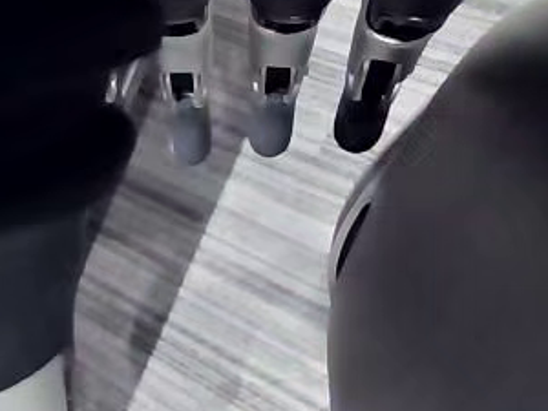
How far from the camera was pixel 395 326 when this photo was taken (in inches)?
4.36

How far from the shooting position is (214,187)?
2.186ft

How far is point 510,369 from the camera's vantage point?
88 mm

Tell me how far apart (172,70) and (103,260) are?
62.9cm

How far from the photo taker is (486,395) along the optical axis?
0.293 feet

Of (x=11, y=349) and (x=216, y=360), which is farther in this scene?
(x=216, y=360)

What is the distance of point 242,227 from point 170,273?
0.112 metres

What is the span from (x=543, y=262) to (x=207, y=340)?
0.601 metres

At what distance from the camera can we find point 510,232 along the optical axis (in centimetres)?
10.1

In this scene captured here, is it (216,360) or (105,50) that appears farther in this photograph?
(216,360)

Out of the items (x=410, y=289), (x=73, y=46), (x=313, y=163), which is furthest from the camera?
(x=313, y=163)

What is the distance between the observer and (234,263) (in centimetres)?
65.2

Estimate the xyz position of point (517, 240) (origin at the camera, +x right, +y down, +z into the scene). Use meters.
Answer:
(0.043, 0.006, 0.099)

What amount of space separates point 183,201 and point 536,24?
57.1cm

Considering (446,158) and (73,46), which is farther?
(446,158)

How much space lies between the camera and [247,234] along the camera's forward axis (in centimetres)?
64.8

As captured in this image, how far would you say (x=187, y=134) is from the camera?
155 mm

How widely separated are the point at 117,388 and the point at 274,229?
11.76 inches

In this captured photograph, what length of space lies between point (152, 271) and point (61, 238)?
2.130 feet

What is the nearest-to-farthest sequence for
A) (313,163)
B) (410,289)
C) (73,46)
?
(73,46)
(410,289)
(313,163)

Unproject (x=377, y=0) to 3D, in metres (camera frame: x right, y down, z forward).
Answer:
(0.020, -0.039, 0.108)

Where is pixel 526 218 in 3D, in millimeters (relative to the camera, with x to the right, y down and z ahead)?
(45, 2, 100)

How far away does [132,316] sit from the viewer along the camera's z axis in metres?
0.697
